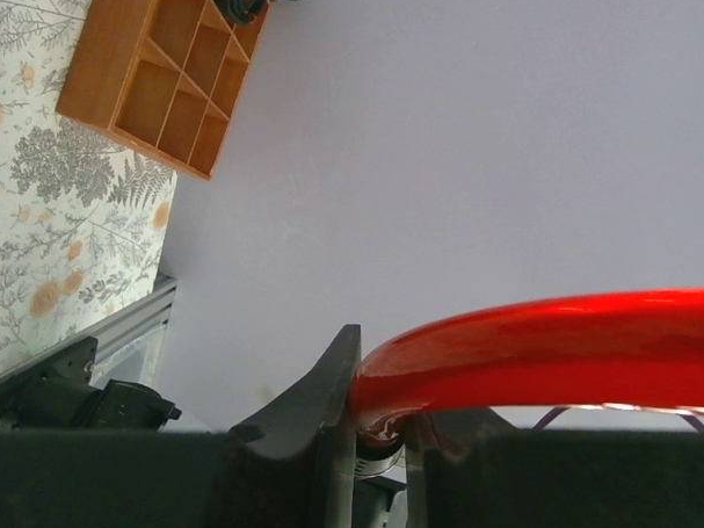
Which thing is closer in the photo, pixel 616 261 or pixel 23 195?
pixel 23 195

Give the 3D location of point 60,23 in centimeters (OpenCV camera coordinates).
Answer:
(-23.4, -19.3, 41.9)

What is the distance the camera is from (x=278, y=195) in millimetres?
775

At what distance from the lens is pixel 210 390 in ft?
2.857

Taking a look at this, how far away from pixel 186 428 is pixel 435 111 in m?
0.668

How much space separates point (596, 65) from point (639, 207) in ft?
0.684

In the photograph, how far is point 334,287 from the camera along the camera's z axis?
2.605 feet

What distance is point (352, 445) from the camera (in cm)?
9.8

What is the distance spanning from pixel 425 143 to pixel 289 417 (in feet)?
2.246

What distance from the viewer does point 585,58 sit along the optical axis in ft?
2.178

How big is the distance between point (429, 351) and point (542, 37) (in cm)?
72.4

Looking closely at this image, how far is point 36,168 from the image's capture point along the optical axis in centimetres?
44.8

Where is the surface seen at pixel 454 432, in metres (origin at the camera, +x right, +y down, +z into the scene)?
(0.015, 0.025, 0.072)

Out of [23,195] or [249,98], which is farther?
[249,98]

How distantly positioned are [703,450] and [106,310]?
697 millimetres

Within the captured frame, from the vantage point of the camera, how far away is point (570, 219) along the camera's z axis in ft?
2.330

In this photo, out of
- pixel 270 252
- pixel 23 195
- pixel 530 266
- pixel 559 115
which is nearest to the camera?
pixel 23 195

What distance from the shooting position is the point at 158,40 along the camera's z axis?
53.0 cm

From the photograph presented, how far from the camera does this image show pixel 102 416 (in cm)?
50.2

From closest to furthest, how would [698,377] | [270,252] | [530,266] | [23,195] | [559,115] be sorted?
[698,377] → [23,195] → [559,115] → [530,266] → [270,252]

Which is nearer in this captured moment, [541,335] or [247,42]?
[541,335]

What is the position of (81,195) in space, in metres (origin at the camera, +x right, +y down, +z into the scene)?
(-0.270, -0.069, 0.520)

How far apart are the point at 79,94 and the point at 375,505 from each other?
49.3cm
